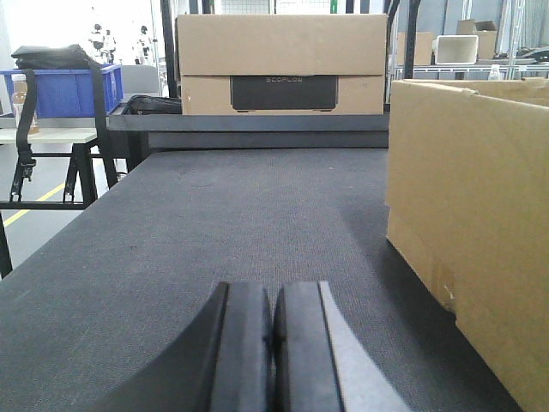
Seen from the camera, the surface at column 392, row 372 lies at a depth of 314 mm.
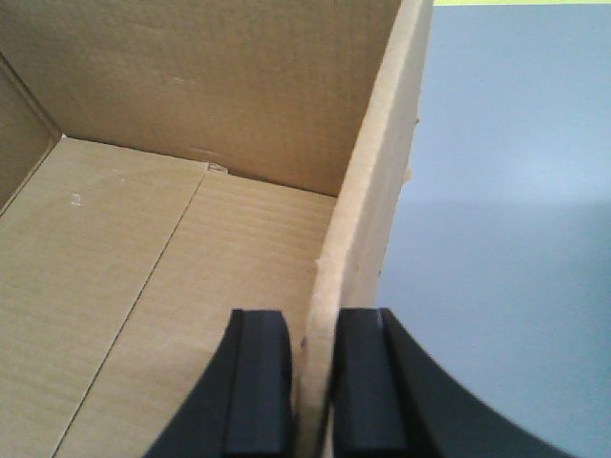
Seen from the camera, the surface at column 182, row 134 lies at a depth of 346 mm.
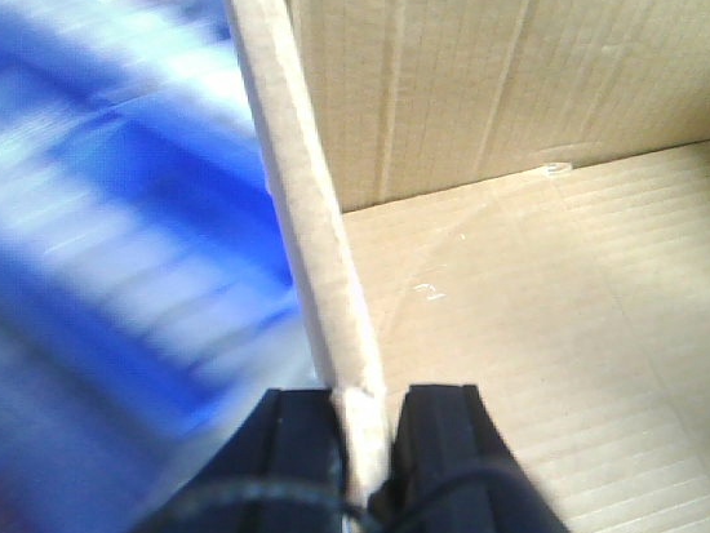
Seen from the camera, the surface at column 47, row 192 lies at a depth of 409 mm.
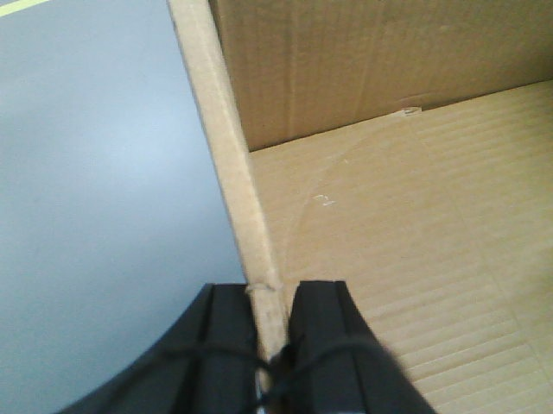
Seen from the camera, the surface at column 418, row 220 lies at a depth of 306 mm.
